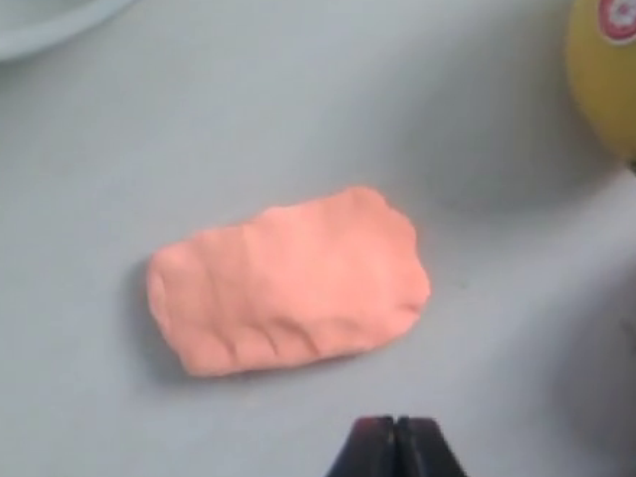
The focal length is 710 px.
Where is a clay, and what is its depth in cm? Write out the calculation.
Position in the image: (315, 281)
Endpoints: (155, 320), (416, 255)
Size in the image = √((416 − 155)² + (320 − 255)²) = 269 px
Physical size ≈ 7.3 cm
Depth = focal length × physical size ÷ size in the image = 710 × 7.3 ÷ 269 = 19.3 cm
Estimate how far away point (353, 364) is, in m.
0.205
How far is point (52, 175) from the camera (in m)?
0.192
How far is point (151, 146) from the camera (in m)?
0.193
